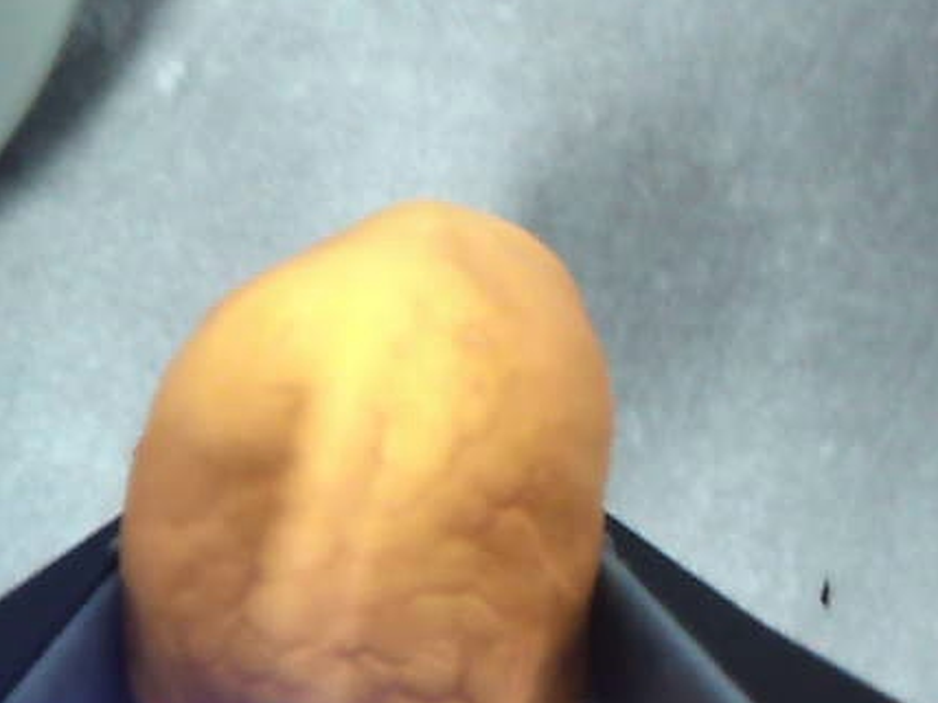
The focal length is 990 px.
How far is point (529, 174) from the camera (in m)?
0.245
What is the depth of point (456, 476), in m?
0.092
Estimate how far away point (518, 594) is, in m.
0.093
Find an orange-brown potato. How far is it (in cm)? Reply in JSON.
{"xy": [362, 526], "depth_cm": 8.8}
